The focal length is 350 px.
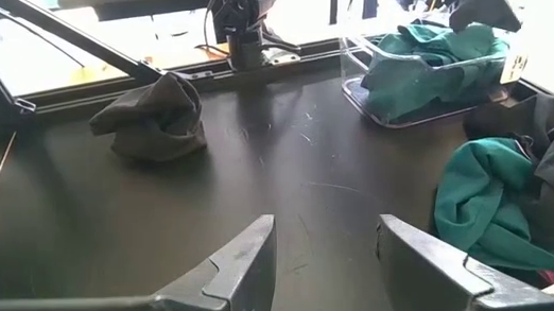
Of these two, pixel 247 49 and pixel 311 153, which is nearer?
pixel 311 153

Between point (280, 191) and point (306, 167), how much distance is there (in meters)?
0.048

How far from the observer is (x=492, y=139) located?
0.337 metres

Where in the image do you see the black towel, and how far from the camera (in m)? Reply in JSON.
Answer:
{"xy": [154, 116], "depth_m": 0.401}

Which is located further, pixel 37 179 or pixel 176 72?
pixel 176 72

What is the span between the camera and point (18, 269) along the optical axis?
32.6 cm

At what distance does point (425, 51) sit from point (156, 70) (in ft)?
1.262

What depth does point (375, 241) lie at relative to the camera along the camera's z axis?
12.59 inches

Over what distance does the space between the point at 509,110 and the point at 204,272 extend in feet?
1.446

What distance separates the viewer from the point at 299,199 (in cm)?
37.0

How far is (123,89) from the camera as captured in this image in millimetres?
554

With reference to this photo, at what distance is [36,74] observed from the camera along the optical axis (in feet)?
2.047

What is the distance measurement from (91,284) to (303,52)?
0.476 metres

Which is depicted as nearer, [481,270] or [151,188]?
[481,270]

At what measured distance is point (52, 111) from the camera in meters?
0.513

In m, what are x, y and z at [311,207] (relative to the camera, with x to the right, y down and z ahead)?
(0.037, 0.055, 0.359)

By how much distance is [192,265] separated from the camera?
1.034 ft

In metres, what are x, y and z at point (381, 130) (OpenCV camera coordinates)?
(0.140, -0.034, 0.455)
